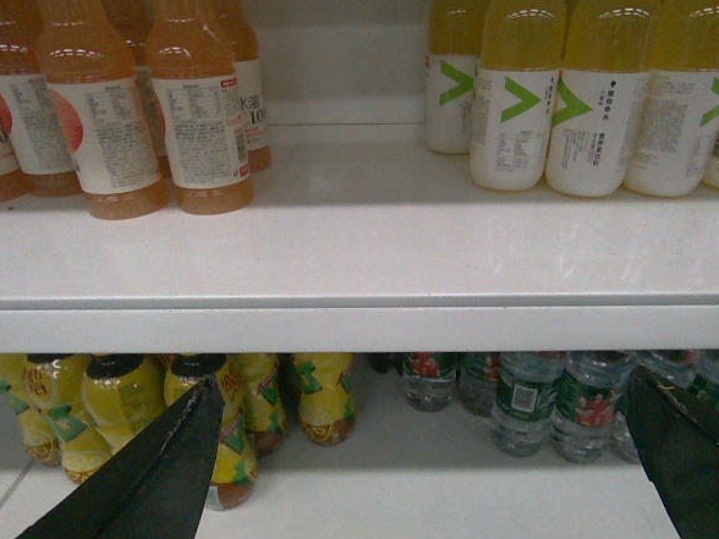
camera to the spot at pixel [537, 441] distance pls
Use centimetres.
The camera is separated from the spot at pixel [537, 441] by 52.6 cm.
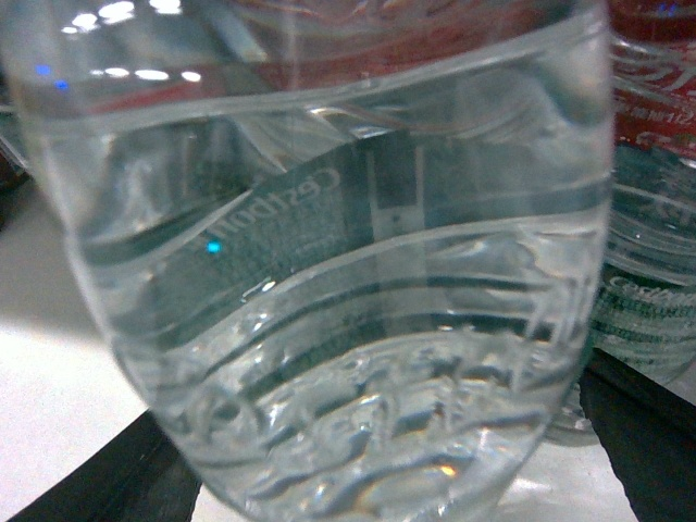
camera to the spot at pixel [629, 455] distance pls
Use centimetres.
The camera is separated from the spot at pixel [629, 455] by 8.3 cm.
